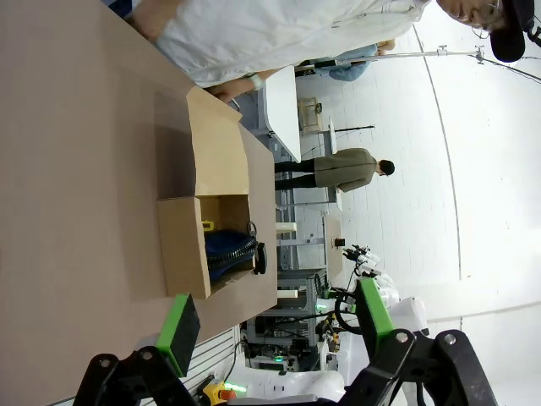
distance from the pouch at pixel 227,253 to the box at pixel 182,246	0.091m
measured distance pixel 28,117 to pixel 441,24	5.805m
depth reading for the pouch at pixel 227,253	0.568m
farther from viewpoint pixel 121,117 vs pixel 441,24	pixel 441,24
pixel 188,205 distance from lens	0.506m
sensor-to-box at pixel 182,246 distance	0.518m
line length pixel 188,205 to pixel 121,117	0.188m
